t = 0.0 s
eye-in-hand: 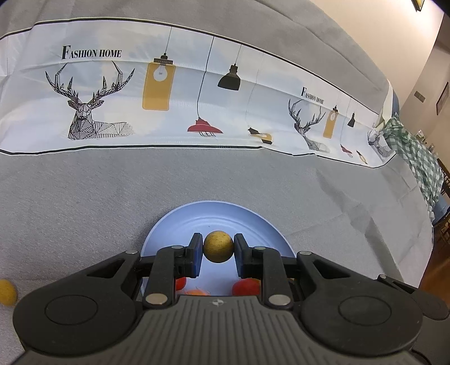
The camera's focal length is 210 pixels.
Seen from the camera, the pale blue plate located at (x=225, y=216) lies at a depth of 28.3 centimeters.
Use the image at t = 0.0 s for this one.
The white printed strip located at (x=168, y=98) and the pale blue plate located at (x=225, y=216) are 30.2 centimeters apart.
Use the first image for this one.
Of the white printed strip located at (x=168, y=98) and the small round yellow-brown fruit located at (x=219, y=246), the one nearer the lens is the small round yellow-brown fruit.
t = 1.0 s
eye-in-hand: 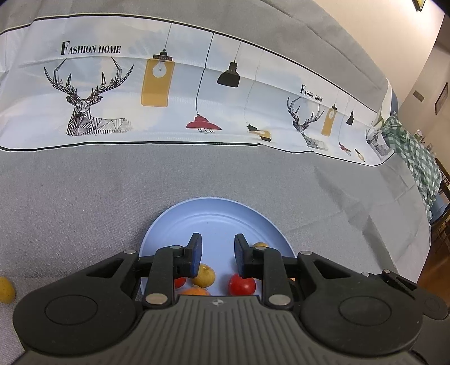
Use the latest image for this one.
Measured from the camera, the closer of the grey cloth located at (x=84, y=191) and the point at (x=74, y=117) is the grey cloth located at (x=84, y=191).
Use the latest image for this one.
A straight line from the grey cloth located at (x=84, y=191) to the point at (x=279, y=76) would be 53.0 centimeters long.
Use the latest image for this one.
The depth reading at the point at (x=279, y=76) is 49.6 centimeters.
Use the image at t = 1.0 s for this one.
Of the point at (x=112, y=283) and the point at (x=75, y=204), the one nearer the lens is the point at (x=112, y=283).
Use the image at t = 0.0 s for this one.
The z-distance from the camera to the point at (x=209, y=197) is 31.3 centimeters.
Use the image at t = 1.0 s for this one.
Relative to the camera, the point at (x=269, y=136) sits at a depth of 48.0 centimeters.
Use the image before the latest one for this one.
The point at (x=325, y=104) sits 62.2 centimeters from the camera.
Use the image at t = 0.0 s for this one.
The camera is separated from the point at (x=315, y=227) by 35.5 centimeters.
